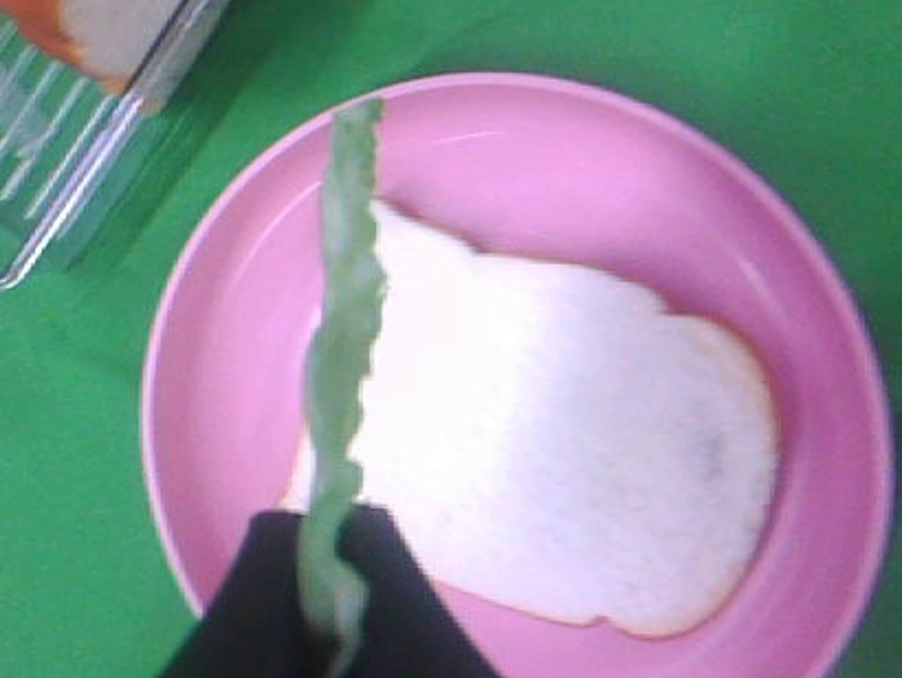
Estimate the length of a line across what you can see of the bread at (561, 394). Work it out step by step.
Actual size ~ 9.7 cm
Opposite edges: (498, 602), (599, 272)
Apparent size = sqrt((599 - 498)**2 + (602 - 272)**2) = 345 px
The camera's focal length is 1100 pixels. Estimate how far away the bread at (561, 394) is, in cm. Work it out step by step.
Depth = focal length * actual size / apparent size = 1100 * 9.7 / 345 = 30.9 cm
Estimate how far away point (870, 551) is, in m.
0.285
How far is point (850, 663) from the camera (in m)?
0.314
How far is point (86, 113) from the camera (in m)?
0.370
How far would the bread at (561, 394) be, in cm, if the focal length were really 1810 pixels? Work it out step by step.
Depth = focal length * actual size / apparent size = 1810 * 9.7 / 345 = 50.9 cm
